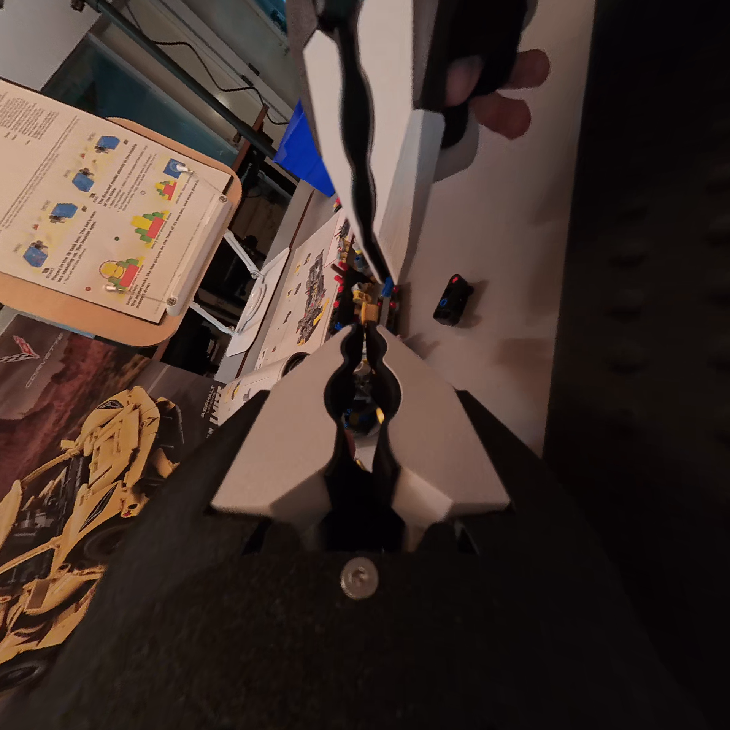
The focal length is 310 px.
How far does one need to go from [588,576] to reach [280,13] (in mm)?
6605

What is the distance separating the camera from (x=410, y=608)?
1.82 inches

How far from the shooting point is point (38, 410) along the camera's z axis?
1.111 feet

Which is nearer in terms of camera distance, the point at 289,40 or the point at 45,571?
the point at 289,40

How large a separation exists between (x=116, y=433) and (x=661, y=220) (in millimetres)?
508

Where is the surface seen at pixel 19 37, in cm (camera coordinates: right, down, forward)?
(-314.6, -298.6, 279.2)

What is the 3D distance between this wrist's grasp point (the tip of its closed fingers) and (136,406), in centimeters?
38.8

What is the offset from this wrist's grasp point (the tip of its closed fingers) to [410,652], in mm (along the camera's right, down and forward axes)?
(6, 54, -111)

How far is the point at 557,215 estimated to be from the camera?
0.170 metres

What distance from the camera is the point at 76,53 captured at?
3.051m

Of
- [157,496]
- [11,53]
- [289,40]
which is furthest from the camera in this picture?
[11,53]

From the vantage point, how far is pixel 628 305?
0.109 metres

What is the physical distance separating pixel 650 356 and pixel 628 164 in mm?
90

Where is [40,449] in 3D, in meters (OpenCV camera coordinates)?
(-0.351, 0.092, 0.331)

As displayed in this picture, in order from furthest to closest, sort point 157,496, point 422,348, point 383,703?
point 422,348 → point 157,496 → point 383,703

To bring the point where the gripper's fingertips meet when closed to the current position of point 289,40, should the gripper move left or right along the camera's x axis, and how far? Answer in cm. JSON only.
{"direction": "left", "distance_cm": 3.4}

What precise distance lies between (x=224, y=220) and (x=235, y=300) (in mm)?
1803

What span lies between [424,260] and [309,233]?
35.8 centimetres

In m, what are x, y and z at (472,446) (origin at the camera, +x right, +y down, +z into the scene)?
(0.027, 0.021, 0.078)

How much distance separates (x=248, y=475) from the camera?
0.230 ft

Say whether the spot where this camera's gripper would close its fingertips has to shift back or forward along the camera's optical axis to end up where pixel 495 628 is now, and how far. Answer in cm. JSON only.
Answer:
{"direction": "back", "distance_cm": 10.8}

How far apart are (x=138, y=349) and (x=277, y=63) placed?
5.108m

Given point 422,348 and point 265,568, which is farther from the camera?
point 422,348

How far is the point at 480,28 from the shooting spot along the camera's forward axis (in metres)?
0.098

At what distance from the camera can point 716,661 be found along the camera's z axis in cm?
6.9

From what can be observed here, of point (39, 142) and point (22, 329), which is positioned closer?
point (22, 329)

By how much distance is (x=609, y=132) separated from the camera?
0.468 feet
